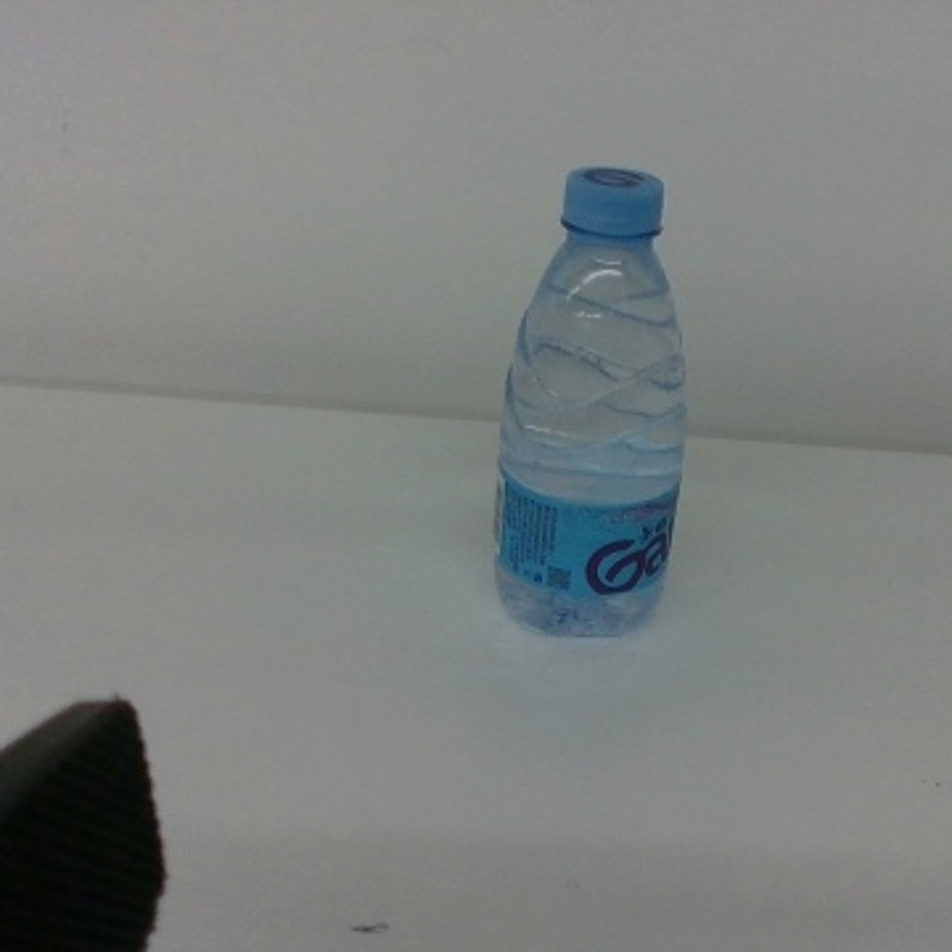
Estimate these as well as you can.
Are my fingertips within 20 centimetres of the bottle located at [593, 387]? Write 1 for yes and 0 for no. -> 0
